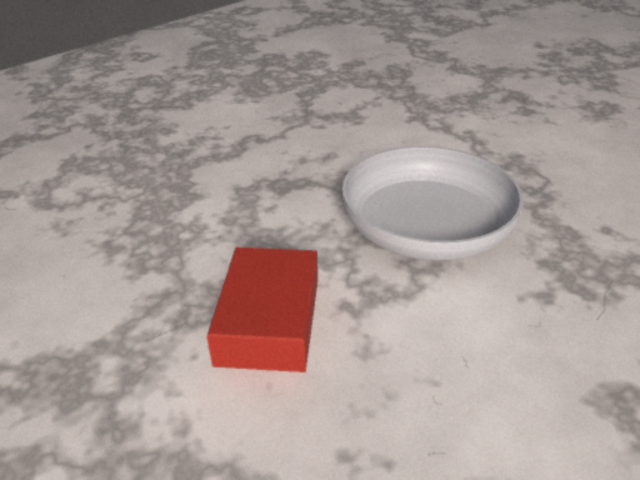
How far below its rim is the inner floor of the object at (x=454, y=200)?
1.7 centimetres

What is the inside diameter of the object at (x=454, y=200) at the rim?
8.7 centimetres

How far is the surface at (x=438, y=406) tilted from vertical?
90°

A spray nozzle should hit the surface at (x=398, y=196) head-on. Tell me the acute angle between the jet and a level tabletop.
90°

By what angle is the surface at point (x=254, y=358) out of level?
90°

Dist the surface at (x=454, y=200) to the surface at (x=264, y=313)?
13.8 centimetres

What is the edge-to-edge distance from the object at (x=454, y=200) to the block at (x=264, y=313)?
2.8 centimetres

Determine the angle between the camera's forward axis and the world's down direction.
52°

